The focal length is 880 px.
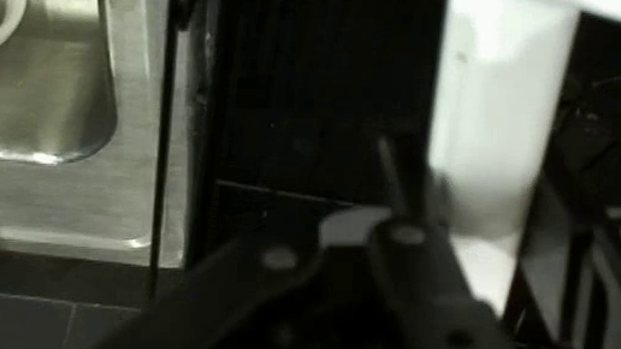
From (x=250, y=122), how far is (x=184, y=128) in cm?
4.7

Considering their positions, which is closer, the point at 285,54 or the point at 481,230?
the point at 481,230

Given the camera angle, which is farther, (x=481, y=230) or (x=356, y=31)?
(x=356, y=31)

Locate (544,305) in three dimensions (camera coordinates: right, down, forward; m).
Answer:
(0.040, 0.022, 0.153)

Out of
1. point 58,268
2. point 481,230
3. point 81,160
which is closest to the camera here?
point 481,230

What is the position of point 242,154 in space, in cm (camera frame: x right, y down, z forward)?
(-3.2, -1.0, 41.4)

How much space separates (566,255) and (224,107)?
0.807 ft

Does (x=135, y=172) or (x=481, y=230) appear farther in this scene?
(x=135, y=172)

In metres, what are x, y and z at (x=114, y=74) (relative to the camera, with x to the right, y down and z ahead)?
(-0.094, -0.049, 0.424)

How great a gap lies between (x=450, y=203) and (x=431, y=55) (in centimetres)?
21.8

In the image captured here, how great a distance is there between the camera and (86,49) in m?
0.531

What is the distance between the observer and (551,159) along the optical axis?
0.507 feet

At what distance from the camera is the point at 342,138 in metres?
0.405

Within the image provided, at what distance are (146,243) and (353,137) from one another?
18.2 cm

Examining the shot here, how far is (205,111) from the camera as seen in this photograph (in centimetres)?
37.1

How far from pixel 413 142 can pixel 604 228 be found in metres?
0.041

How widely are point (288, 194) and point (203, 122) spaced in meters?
0.072

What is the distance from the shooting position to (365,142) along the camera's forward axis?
40.7 cm

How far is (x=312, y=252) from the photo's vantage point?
0.124m

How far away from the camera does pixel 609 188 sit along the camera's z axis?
1.382ft

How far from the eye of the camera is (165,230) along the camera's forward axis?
51.5 cm

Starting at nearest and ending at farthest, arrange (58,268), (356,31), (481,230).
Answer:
(481,230) < (356,31) < (58,268)

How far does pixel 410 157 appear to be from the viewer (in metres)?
0.156
